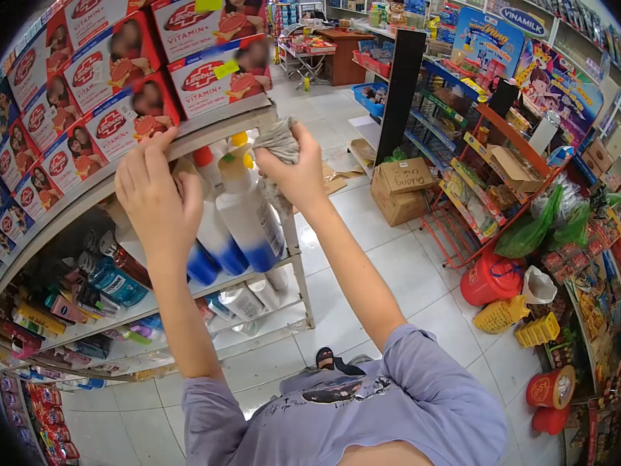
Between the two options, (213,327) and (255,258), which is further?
(213,327)

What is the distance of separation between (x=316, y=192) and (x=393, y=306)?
0.187 meters

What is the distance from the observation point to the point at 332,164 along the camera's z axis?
183.0 centimetres

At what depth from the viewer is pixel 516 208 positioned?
969 mm

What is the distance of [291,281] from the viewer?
0.720 m

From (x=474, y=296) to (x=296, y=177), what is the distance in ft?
4.727

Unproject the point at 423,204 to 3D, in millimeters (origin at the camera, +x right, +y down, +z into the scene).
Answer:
(751, -193, 1447)

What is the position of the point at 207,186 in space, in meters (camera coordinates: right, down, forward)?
(-0.140, -0.062, 0.295)

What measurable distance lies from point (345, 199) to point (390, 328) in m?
1.373

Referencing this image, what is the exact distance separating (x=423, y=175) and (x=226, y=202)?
1.385m

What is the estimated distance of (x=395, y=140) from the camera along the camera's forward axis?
1.444 metres

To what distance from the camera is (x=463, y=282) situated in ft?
4.184

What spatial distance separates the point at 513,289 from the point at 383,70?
139.9cm

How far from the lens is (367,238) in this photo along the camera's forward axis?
1.438 metres

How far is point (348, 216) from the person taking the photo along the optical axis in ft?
5.051

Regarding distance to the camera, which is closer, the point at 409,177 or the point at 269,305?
the point at 269,305

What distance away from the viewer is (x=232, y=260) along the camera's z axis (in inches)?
15.51

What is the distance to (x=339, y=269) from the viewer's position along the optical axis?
0.288 metres

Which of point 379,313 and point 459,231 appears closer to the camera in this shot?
point 379,313

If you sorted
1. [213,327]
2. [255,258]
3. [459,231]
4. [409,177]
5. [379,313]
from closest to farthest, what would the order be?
[379,313], [255,258], [213,327], [409,177], [459,231]

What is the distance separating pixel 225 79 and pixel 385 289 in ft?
1.019

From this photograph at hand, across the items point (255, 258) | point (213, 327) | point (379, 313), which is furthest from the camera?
point (213, 327)

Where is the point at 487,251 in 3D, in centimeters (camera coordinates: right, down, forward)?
(92.8, 9.2, 99.8)
